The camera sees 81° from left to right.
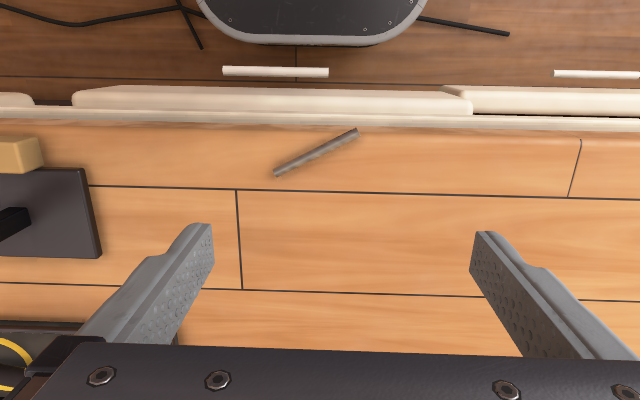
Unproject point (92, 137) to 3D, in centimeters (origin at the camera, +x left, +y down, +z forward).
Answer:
(22.2, -6.1, 36.6)

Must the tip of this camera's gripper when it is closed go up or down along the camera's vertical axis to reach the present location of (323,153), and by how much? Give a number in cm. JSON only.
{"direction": "up", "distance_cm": 6.5}

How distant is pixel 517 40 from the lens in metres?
0.981

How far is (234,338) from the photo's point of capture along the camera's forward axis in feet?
1.474

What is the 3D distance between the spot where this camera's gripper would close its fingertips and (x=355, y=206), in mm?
225

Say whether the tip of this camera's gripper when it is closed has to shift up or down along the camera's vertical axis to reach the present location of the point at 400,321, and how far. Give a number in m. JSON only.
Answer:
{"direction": "down", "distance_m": 0.120}

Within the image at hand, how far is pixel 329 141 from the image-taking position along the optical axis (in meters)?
0.355

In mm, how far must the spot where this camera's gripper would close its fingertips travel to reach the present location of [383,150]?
219

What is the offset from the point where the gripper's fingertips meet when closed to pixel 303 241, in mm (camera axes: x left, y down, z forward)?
(27, 24, 238)

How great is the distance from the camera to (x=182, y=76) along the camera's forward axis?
1035 mm

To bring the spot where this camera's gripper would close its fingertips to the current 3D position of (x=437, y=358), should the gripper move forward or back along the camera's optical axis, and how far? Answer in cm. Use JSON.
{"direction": "back", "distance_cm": 9.0}

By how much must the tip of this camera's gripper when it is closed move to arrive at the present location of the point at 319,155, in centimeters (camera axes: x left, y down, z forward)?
(1.0, -6.3, 19.5)

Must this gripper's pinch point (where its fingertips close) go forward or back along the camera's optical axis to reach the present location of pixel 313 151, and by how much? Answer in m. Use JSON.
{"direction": "forward", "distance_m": 0.194}

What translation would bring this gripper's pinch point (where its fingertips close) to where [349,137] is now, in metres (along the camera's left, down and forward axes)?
(-0.018, -0.079, 0.188)

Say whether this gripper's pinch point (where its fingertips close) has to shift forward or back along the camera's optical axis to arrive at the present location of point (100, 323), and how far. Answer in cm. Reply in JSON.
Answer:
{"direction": "back", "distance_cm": 6.4}

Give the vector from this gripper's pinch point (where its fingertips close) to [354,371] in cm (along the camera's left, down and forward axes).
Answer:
(0.3, 1.1, -9.4)

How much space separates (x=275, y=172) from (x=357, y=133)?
0.087 metres

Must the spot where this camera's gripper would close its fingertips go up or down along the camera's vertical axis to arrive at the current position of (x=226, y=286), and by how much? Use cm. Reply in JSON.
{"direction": "down", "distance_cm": 7.7}
